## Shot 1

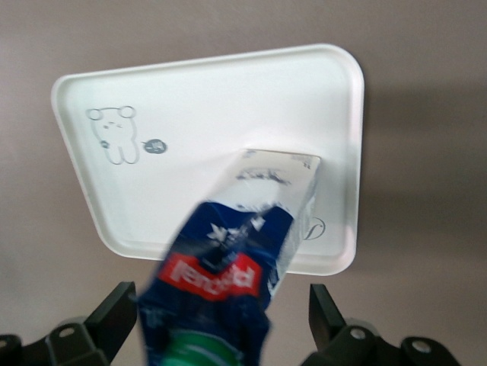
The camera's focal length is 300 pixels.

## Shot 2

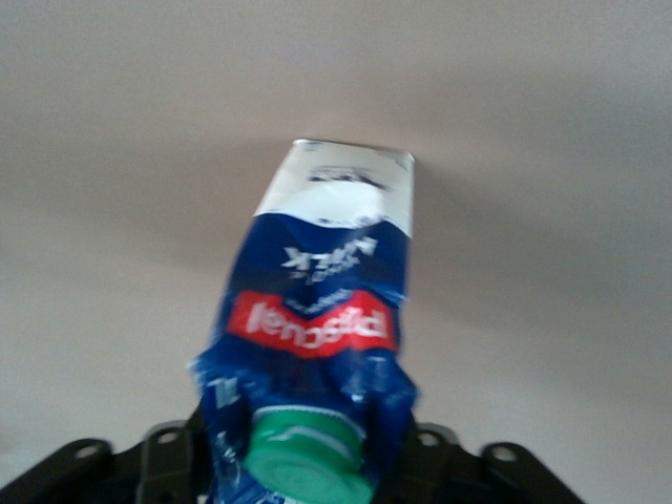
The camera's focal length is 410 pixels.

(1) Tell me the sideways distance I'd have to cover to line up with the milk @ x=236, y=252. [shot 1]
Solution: Right 6 mm.
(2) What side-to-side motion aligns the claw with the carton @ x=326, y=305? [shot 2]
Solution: Right 7 mm.
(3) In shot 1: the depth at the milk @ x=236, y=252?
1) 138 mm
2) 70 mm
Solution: 1
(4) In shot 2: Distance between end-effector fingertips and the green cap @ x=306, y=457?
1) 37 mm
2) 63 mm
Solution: 2
